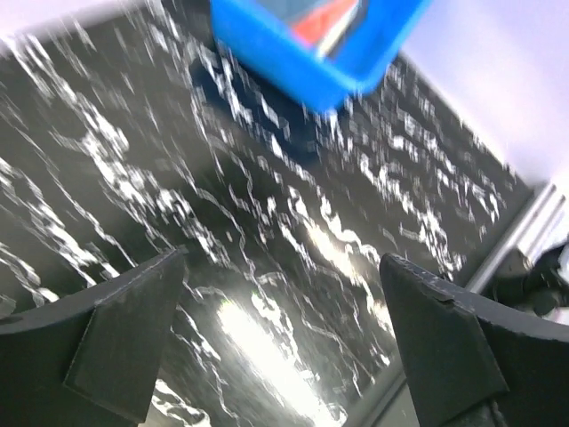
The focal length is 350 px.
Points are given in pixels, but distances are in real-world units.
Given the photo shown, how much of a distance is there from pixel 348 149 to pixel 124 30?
419 mm

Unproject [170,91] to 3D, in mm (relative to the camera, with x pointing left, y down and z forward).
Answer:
(183, -199, 545)

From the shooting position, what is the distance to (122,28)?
21.91 inches

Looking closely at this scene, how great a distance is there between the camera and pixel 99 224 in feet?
1.481

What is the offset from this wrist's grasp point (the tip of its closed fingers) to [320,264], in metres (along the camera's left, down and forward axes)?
(-0.054, 0.053, 0.374)

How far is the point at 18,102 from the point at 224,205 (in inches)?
12.37

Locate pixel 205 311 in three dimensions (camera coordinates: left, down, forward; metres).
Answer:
(0.105, 0.125, 0.455)

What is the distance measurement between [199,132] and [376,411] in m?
0.481

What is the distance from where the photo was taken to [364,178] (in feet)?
1.965

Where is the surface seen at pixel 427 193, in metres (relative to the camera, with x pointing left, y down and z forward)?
(-0.257, -0.042, 0.628)

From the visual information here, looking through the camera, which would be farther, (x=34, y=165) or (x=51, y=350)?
(x=34, y=165)

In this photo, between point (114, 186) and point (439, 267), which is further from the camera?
point (439, 267)

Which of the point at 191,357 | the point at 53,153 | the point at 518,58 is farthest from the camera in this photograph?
the point at 518,58

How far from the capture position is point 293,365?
1.527 ft

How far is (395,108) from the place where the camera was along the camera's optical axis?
67.4 cm

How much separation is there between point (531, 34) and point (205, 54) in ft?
1.917

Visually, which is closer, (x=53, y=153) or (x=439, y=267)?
(x=53, y=153)

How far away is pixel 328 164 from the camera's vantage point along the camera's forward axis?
0.586 metres

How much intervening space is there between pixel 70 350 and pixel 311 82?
20.55 inches

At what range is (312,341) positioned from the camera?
0.483 meters

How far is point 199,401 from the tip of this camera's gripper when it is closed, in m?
0.356

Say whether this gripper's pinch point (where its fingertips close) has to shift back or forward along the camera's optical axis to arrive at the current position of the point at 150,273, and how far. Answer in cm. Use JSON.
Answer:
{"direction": "back", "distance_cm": 3.5}

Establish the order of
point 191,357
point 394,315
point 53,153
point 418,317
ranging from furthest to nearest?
point 53,153
point 191,357
point 394,315
point 418,317

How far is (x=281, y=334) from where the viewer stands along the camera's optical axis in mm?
474

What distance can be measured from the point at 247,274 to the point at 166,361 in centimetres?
14.9

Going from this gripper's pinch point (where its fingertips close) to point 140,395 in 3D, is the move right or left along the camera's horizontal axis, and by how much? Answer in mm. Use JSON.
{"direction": "left", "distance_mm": 44}

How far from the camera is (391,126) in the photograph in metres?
0.656
